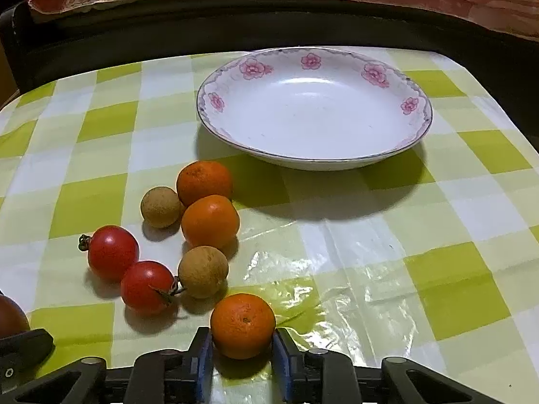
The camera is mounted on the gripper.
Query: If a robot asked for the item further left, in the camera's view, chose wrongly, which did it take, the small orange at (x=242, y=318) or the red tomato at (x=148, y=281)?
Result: the small orange
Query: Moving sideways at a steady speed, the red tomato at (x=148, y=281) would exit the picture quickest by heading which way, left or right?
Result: left
